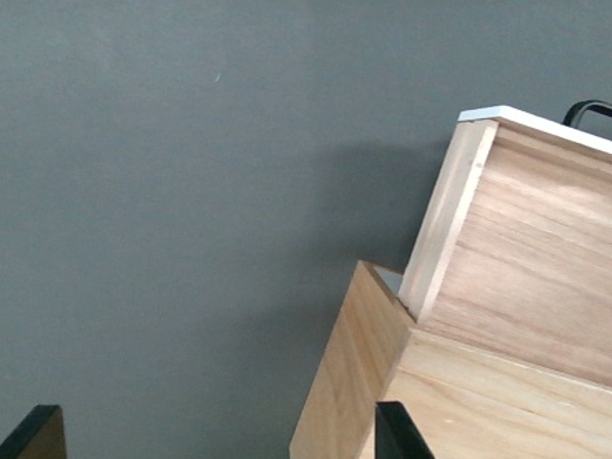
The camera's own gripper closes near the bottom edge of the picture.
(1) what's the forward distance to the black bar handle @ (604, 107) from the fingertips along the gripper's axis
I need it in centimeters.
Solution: 28.5
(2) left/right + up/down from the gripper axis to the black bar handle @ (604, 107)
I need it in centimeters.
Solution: right: 29.7, up: 14.4
